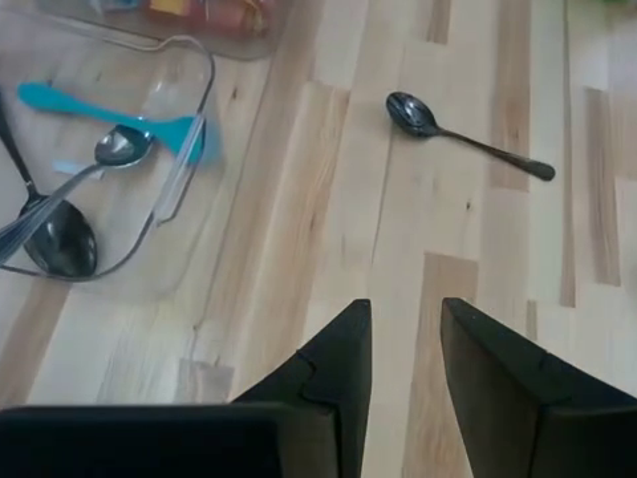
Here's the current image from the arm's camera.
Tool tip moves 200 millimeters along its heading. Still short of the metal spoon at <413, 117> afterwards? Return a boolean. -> true
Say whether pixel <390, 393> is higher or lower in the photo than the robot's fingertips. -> In the photo, pixel <390, 393> appears lower than the robot's fingertips.
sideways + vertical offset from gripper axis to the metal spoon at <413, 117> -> It's 25 millimeters to the right and 30 millimeters up.
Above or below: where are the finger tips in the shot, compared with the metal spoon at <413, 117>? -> The finger tips appear below the metal spoon at <413, 117> in the shot.
